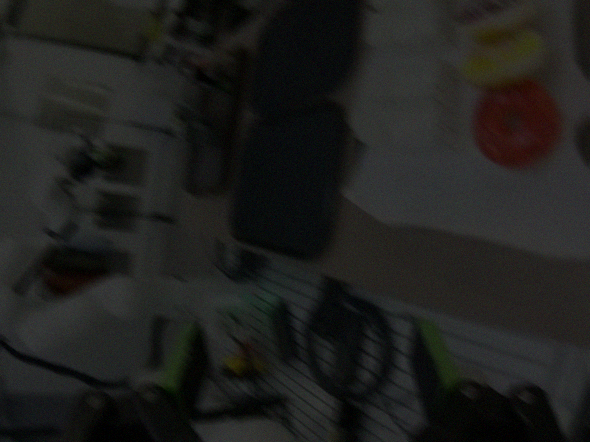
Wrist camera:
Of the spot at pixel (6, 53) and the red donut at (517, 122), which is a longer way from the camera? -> spot at pixel (6, 53)
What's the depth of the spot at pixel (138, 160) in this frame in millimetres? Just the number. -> 4035
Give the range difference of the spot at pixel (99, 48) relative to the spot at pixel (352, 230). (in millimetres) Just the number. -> 2972
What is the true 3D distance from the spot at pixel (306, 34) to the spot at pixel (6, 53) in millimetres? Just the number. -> 4208
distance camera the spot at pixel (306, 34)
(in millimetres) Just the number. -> 684
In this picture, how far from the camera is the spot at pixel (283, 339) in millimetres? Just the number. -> 883
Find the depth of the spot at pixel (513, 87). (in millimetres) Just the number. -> 302
